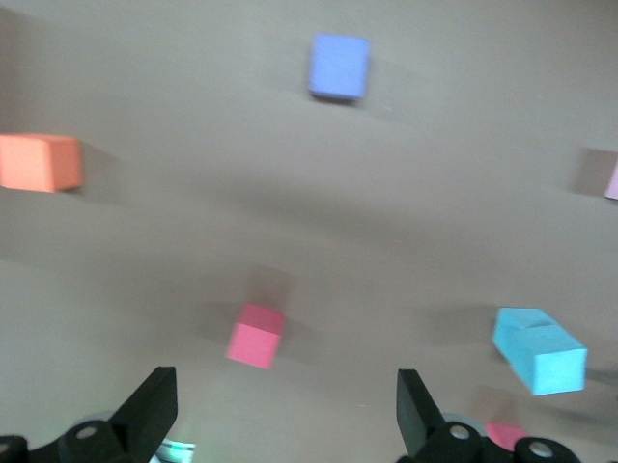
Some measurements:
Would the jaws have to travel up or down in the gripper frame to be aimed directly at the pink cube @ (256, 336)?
down
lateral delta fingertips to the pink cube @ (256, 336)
2.6 in to the left
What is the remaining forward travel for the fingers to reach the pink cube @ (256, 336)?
13.3 in
